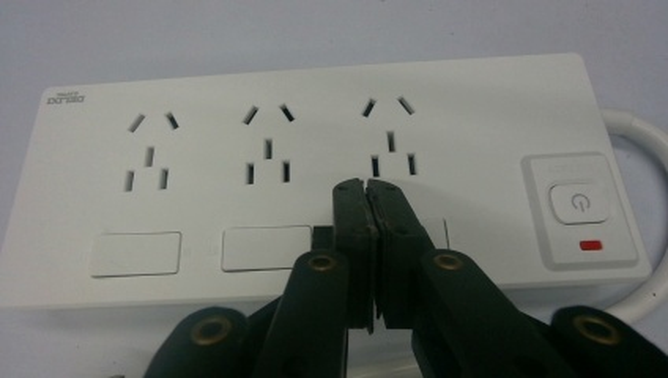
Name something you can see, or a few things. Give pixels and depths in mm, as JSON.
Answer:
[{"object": "switch", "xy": [578, 200], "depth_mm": 110}, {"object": "strip", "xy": [197, 87], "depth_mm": 133}]

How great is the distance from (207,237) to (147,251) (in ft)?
0.067

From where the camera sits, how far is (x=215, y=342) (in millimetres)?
56

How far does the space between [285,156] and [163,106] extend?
0.054 metres

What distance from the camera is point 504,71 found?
0.129 metres

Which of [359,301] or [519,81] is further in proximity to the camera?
[519,81]

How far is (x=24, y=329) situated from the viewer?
0.131 metres

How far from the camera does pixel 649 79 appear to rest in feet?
0.506

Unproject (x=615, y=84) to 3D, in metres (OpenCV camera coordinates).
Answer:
(0.128, -0.047, 0.154)

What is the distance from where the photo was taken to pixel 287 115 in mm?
129

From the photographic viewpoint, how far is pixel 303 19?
0.173 metres

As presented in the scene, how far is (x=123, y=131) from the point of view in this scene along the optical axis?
0.129m

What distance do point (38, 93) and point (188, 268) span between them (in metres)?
0.132

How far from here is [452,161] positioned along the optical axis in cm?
11.9

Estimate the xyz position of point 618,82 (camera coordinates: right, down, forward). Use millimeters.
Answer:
(129, -48, 154)

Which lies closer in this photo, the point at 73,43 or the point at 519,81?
the point at 519,81

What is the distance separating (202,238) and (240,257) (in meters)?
0.015

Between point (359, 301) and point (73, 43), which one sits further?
point (73, 43)
